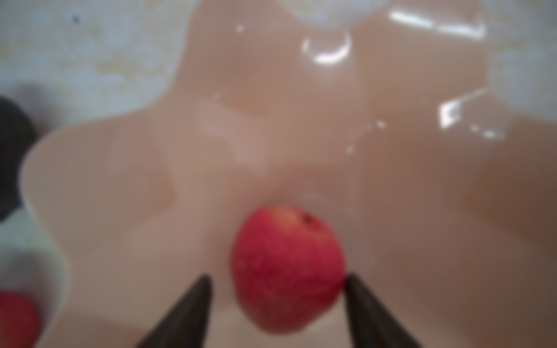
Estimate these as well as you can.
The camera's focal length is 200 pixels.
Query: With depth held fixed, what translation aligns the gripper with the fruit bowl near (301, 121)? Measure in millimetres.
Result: Right by 15 millimeters, up by 63 millimeters
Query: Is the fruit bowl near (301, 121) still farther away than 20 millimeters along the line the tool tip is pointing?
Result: Yes
